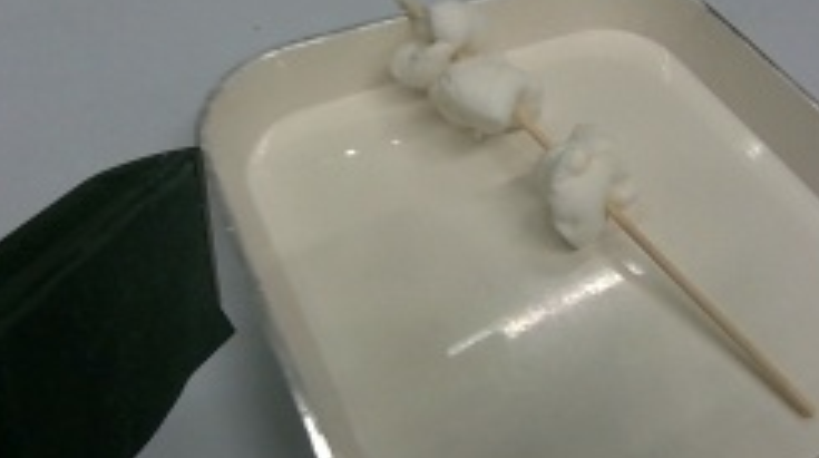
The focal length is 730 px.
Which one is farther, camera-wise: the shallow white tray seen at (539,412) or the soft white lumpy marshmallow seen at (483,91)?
the soft white lumpy marshmallow
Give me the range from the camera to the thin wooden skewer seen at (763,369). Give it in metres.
roughly 0.160 m
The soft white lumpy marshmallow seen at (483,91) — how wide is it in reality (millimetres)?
roughly 20 mm
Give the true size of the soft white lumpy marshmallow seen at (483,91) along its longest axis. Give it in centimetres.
roughly 3.0 cm
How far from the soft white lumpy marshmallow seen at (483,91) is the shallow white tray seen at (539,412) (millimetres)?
roughly 82 mm
